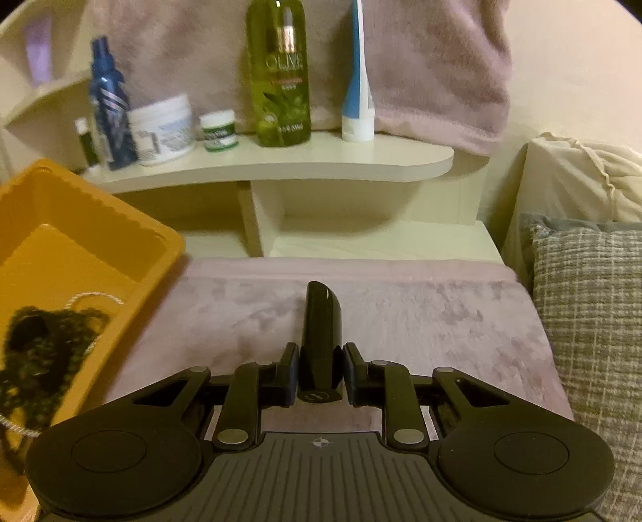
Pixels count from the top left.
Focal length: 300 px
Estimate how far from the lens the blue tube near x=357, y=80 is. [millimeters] ~191 millimeters
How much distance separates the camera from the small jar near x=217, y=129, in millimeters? ~224 millimeters
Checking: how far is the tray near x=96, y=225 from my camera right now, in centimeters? ~22.5 centimeters
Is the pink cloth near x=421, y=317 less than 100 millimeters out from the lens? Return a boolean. False
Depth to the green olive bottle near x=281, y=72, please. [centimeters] ~18.5 centimeters
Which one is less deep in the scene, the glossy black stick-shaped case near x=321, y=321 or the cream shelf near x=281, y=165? The glossy black stick-shaped case
